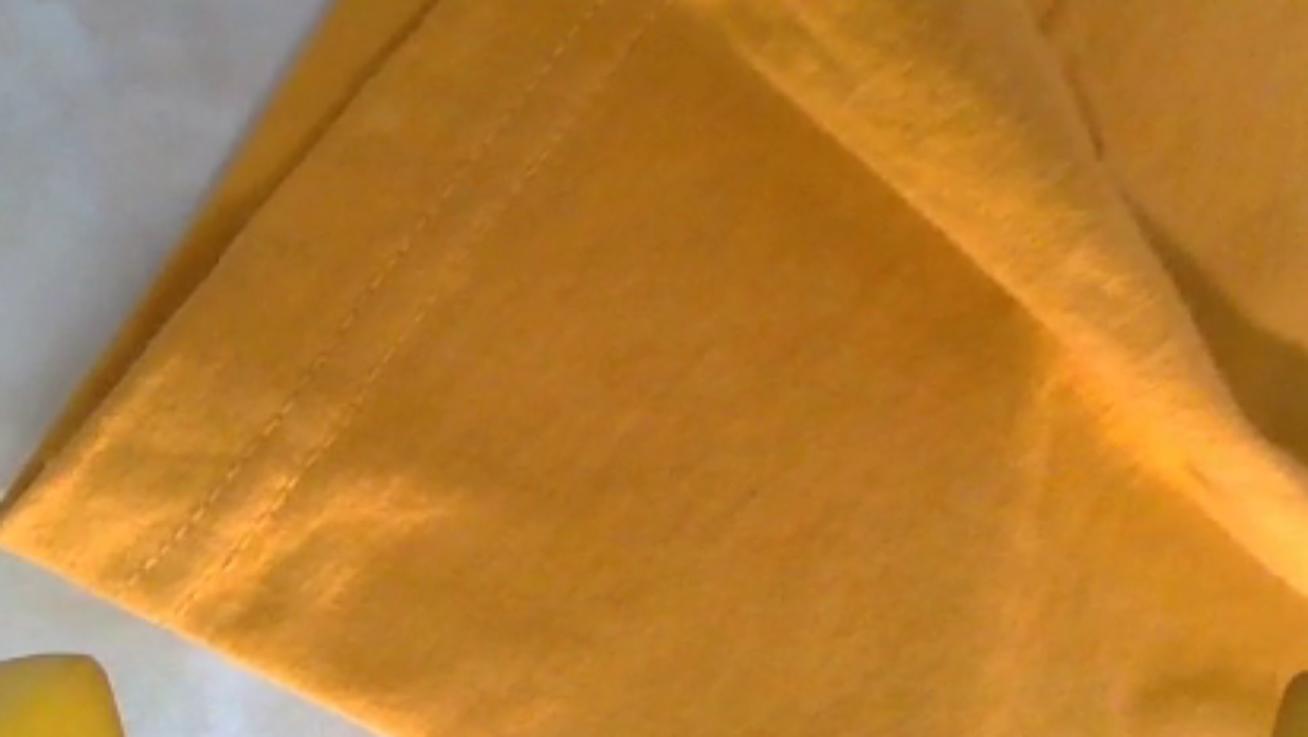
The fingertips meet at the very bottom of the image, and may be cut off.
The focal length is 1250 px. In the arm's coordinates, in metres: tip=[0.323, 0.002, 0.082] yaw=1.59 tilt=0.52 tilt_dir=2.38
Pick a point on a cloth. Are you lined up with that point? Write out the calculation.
Cloth: at (1166, 103)
Spot straight below the gripper: (499, 509)
Gap right in the image ≈ 0.098 m
Gap up in the image ≈ 0.050 m
Image right, in the arm's axes = (cos(yaw), sin(yaw)) = (cos(1.59), sin(1.59)) = (-0.019, 1.000)
Image up, in the arm's axes = (-sin(yaw), cos(yaw)) = (-1.000, -0.019)
Move = gap right * image right + gap up * image up = 0.098 * (-0.019, 1.000) + 0.050 * (-1.000, -0.019) = (-0.052, 0.097) m
Goal = tip + move = (0.323, 0.002) + (-0.052, 0.097) = (0.271, 0.099) m
Length of the move = sqrt((-0.052)^2 + 0.097^2) = 0.110 m
Lined up (within 0.02 m)? 0.110 >= 0.02, so no
